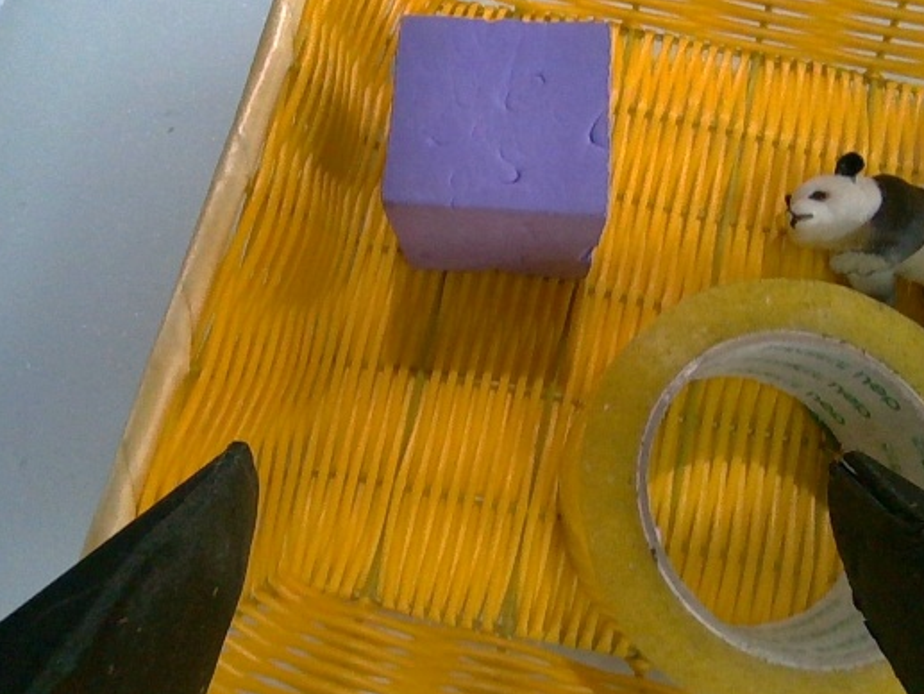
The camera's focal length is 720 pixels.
- Does dragging the tape at column 806, row 675 rightward take it away from the middle of the image?
- Yes
- Which side edge of the image is the yellow basket at column 799, row 25 not close to, right or left?
- Left
